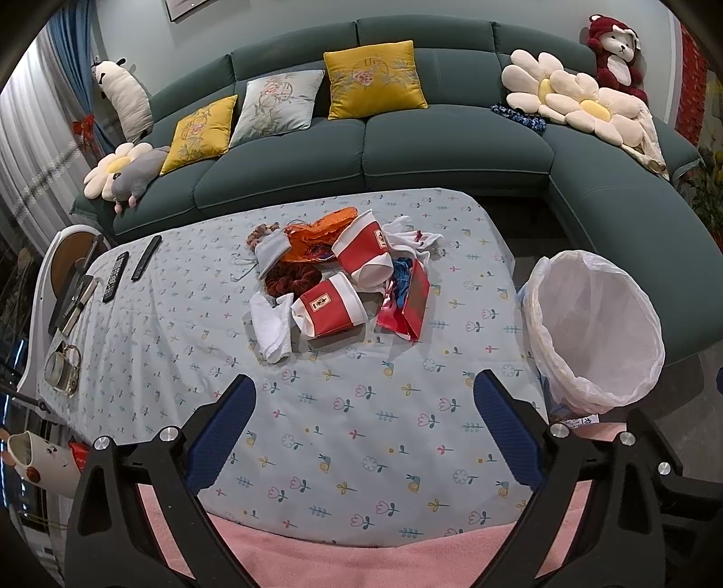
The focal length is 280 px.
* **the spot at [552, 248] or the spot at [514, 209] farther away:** spot at [514, 209]
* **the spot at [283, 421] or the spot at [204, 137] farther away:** spot at [204, 137]
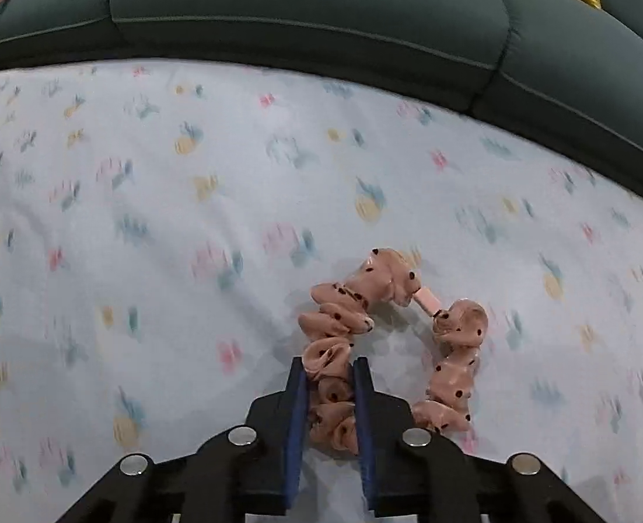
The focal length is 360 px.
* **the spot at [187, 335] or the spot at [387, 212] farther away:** spot at [387, 212]
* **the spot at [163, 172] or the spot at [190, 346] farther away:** spot at [163, 172]
